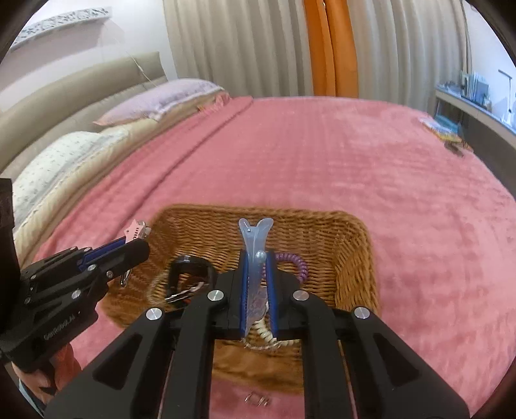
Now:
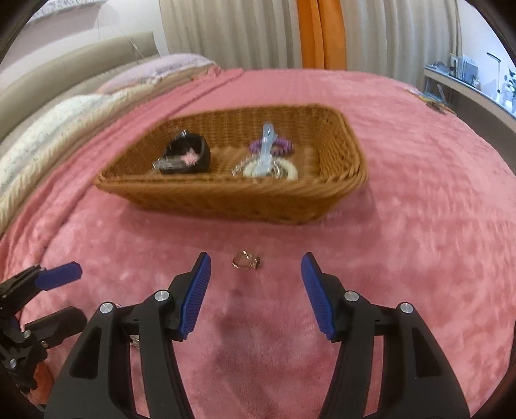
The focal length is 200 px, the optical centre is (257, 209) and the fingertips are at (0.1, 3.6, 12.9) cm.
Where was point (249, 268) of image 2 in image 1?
[259, 405]
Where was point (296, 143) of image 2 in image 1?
[313, 260]
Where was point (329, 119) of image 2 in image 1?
[350, 234]
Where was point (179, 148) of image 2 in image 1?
[183, 272]
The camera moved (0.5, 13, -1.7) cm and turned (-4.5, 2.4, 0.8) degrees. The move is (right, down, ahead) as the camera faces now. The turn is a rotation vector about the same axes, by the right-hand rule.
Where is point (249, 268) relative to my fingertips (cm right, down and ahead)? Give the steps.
In image 1: (259, 405)
Lens distortion: too large to triangulate
Depth by eye ~ 15.0 cm
Right of the camera = (x - centre x) * depth / focal length = (249 - 257) * 15.0 / 200 = -0.6 cm
Down from the camera = (y - centre y) * depth / focal length = (268 - 209) * 15.0 / 200 = 4.4 cm
Offset = (right, down, depth) - fingertips = (-0.6, 4.4, 15.0) - (0.1, 3.6, 12.9) = (-0.7, 0.8, 2.1) cm
Between the fingers? no
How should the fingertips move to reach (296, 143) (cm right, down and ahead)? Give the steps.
In image 1: (313, 260)
Lens distortion: small
Corrected for the turn = (313, 260) rotated by (4.5, -2.4, -0.8) degrees = (304, 242)
Shift in y = 242 - 143 = 99 px
Pixels from centre = 242 - 209 = 33 px
Depth = (focal length * move down - pixels from centre * move ahead) / shift = (200 * 13 - 33 * (-1.7)) / 99 = (2600 - (-56.1)) / 99 = 2656.1 / 99 = 26.8 cm
Right of the camera ~ 5.5 cm
Down from the camera ~ -9.3 cm
Offset = (right, down, depth) - fingertips = (5.5, -9.3, 26.8) - (0.1, 3.6, 12.9) = (5.4, -12.9, 13.9) cm
Between the fingers? no
